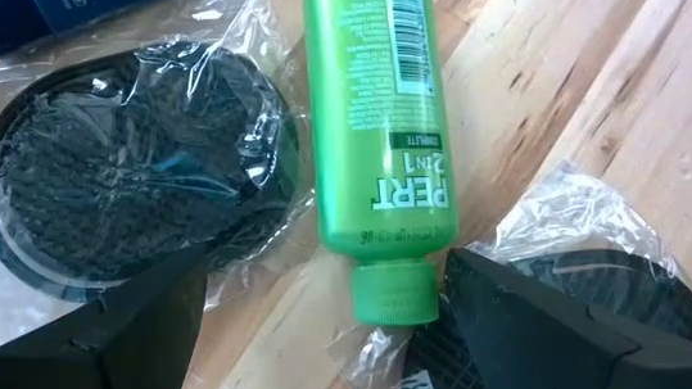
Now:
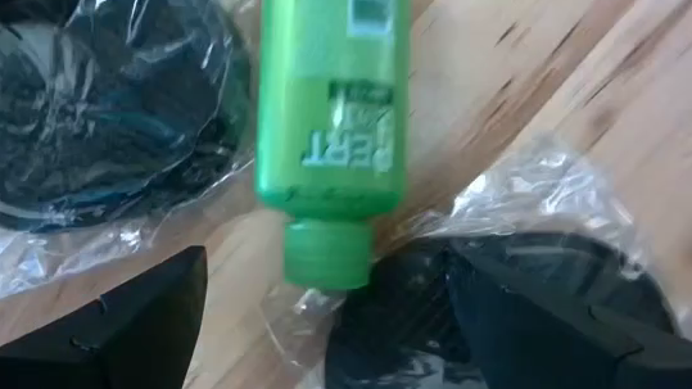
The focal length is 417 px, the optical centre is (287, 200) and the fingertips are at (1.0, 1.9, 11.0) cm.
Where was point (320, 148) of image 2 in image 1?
[387, 193]
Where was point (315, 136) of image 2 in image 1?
[381, 183]
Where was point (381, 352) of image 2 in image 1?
[454, 382]
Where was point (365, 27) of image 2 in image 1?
[410, 83]
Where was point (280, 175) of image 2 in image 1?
[350, 221]
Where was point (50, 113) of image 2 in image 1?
[113, 184]
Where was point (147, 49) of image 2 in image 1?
[202, 117]
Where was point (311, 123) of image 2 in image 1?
[374, 171]
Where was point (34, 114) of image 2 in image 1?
[97, 187]
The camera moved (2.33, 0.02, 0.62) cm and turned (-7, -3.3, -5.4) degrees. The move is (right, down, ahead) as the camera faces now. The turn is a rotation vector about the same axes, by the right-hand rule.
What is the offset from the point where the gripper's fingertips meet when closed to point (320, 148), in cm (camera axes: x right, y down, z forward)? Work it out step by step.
Match in image 1: (387, 193)
Lens distortion: small
With the camera's turn undone = (387, 193) rotated by (7, 3.3, 5.4) degrees = (416, 152)
Parallax in x = 416 - 320 = 96 px
Pixels from centre = 416 - 287 = 129 px
Depth = (focal length · move right - pixels from centre · move ahead) / parallax = (417 · 2.33 - 129 · 0.62) / 96 = (971.61 - 79.98) / 96 = 891.63 / 96 = 9.3 cm
Right of the camera = (x - centre x) · depth / focal length = (320 - 287) · 9.3 / 417 = 0.7 cm
Down from the camera = (y - centre y) · depth / focal length = (148 - 200) · 9.3 / 417 = -1.2 cm
Offset = (right, down, depth) - fingertips = (0.7, -1.2, 9.3) - (1.0, 1.9, 11.0) = (-0.3, -3.1, -1.7) cm
Between the fingers? no
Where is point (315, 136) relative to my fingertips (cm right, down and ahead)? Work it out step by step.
Match in image 1: (381, 183)
Lens distortion: small
With the camera's turn undone = (381, 183) rotated by (7, 3.3, 5.4) degrees = (411, 141)
Parallax in x = 411 - 315 = 96 px
Pixels from centre = 411 - 287 = 124 px
Depth = (focal length · move right - pixels from centre · move ahead) / parallax = (417 · 2.33 - 124 · 0.62) / 96 = (971.61 - 76.88) / 96 = 894.73 / 96 = 9.3 cm
Right of the camera = (x - centre x) · depth / focal length = (315 - 287) · 9.3 / 417 = 0.6 cm
Down from the camera = (y - centre y) · depth / focal length = (136 - 200) · 9.3 / 417 = -1.4 cm
Offset = (right, down, depth) - fingertips = (0.6, -1.4, 9.3) - (1.0, 1.9, 11.0) = (-0.4, -3.3, -1.7) cm
Between the fingers? no
